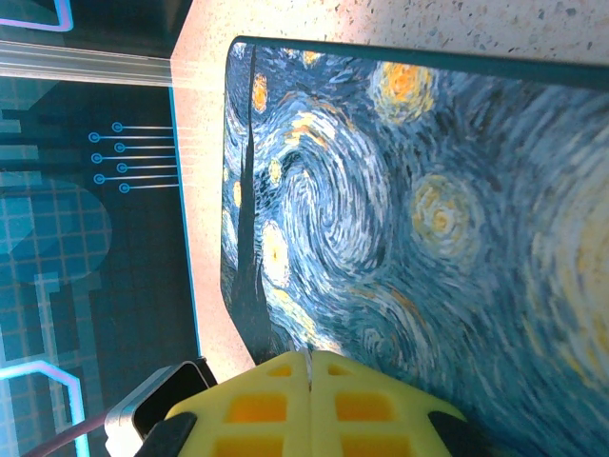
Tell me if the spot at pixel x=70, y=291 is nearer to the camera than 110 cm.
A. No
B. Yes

B

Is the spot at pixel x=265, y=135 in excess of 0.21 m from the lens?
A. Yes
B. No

B

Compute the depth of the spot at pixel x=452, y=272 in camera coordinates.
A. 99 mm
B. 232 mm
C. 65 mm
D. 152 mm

C

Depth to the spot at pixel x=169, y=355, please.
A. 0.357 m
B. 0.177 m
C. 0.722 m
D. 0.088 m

C

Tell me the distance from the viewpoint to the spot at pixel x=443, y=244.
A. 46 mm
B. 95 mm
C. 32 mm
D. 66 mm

D

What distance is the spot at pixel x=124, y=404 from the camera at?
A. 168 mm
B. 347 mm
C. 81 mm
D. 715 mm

A

